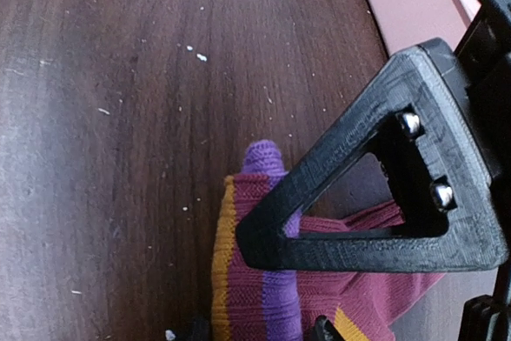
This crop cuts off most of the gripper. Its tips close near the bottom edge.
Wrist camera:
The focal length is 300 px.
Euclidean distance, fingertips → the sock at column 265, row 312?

Estimated at 1.4 cm.

